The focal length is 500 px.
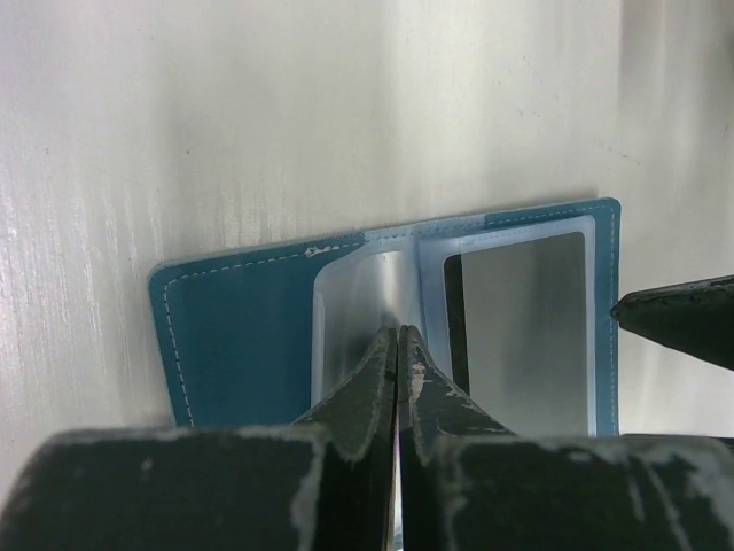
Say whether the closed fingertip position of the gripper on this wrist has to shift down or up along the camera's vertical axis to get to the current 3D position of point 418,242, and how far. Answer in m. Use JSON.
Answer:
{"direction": "up", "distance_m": 0.029}

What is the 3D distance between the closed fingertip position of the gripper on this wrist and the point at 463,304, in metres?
0.025

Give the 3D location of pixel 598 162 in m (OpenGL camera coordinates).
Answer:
(0.091, 0.044, -0.188)

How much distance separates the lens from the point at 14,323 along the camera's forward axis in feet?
0.367

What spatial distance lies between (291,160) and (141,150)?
0.036 meters

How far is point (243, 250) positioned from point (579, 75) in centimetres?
13.7

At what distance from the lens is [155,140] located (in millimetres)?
119

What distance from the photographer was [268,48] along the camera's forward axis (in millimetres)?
127

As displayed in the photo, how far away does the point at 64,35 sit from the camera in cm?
10.9

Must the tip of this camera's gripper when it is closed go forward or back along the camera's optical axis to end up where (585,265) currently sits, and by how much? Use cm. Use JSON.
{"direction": "forward", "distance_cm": 3.1}

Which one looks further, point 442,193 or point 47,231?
point 442,193

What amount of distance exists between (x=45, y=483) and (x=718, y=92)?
0.280 m

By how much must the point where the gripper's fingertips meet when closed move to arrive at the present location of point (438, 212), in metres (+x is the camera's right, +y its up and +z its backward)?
(0.013, 0.039, -0.008)

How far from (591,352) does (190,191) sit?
0.155 metres

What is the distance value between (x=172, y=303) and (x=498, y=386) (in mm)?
106

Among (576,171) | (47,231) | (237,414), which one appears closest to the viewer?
(47,231)

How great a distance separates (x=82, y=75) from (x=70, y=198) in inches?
1.04

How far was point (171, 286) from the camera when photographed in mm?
124

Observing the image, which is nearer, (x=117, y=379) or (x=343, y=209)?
(x=117, y=379)

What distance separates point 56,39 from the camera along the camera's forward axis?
0.356ft

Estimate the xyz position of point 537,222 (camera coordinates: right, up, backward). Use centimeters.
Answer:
(6.0, 1.9, -17.1)

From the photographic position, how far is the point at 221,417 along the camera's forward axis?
13.1 centimetres

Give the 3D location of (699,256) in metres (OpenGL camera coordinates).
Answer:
(0.161, 0.009, -0.228)

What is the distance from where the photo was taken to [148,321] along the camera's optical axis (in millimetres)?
124

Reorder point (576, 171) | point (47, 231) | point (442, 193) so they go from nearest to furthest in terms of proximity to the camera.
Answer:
point (47, 231), point (442, 193), point (576, 171)

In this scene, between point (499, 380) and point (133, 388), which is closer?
point (133, 388)

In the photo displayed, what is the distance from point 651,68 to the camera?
0.195m
